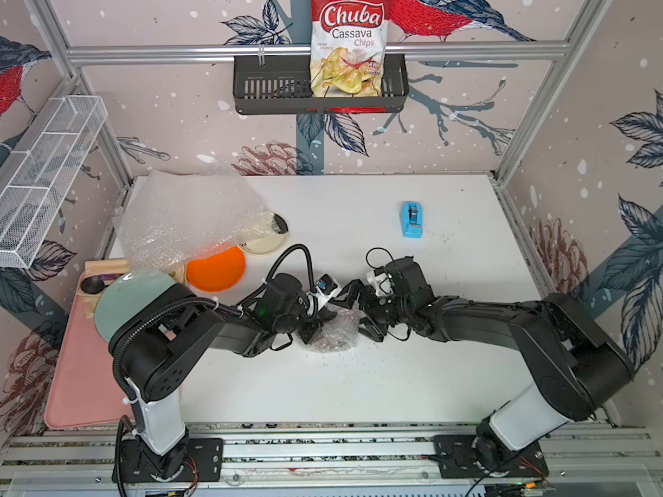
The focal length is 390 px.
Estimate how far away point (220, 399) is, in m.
0.829
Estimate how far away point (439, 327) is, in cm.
67.3
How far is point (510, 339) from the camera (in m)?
0.503
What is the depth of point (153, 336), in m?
0.505
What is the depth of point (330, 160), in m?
1.234
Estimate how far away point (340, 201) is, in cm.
115.7
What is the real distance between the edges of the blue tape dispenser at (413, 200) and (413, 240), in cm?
11.2
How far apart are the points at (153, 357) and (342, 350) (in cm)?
49.4
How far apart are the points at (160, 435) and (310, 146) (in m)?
0.849
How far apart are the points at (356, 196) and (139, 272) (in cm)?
63.8
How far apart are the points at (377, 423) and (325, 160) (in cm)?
73.1
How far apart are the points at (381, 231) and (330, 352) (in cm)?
37.9
